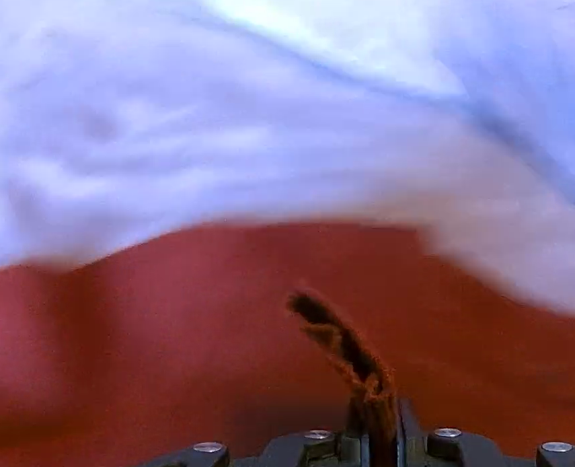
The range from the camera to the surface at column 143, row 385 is 20.8 cm.
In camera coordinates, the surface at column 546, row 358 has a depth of 26.4 cm.
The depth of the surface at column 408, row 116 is 45.4 cm.
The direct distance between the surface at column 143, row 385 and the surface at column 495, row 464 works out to 16.5 cm.
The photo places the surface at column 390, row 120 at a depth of 43.9 cm.
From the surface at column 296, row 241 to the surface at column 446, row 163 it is 19.1 cm.
